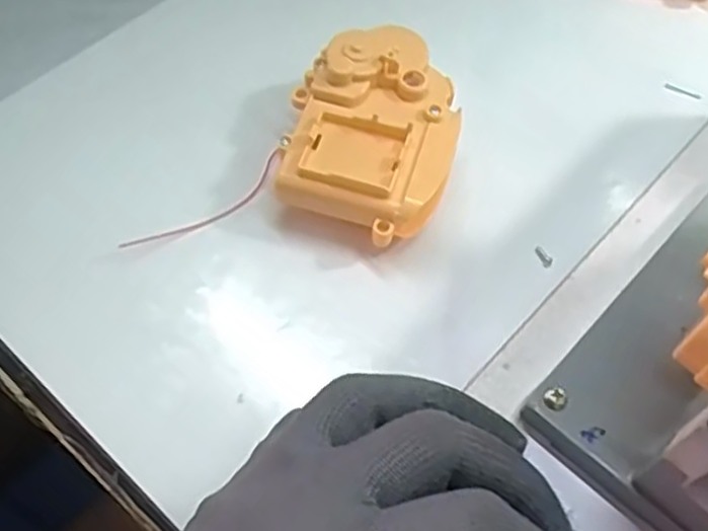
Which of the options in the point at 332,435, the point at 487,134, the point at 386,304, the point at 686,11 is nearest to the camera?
the point at 332,435

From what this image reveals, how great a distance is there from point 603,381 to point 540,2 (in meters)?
0.28

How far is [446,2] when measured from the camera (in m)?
0.42

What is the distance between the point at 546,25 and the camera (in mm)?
412

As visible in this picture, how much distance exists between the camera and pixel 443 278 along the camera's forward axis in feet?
1.05

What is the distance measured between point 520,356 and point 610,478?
4.3cm

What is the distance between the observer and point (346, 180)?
305 mm

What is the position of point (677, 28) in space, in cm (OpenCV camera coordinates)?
(17.3, -12.7, 40.6)

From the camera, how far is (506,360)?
22.7 centimetres

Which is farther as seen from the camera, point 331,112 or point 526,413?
point 331,112

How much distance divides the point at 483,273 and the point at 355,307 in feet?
0.19

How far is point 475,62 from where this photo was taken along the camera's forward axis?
1.278ft

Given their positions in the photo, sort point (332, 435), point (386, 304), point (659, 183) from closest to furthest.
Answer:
point (332, 435) < point (659, 183) < point (386, 304)

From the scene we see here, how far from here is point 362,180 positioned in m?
0.30

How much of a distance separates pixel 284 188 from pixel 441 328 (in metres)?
0.09

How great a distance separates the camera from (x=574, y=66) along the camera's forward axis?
1.294ft

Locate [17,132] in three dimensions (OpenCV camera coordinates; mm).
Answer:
(-162, -64, 367)

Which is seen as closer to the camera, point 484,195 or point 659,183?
point 659,183

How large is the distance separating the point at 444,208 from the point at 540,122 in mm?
76

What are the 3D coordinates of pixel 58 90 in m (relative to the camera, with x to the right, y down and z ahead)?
(-0.143, -0.085, 0.368)

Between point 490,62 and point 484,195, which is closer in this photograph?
point 484,195

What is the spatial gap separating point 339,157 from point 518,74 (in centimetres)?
12.8

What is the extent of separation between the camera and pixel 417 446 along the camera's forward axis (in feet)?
0.59
